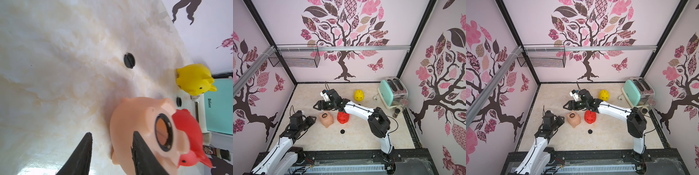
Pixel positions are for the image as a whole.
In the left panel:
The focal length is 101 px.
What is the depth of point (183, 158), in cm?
20.1
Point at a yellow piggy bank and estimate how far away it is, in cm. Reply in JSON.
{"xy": [194, 79], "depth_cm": 36.6}
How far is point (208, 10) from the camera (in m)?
0.440
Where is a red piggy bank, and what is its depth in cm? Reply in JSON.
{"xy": [187, 126], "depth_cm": 21.4}
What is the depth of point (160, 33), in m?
0.370
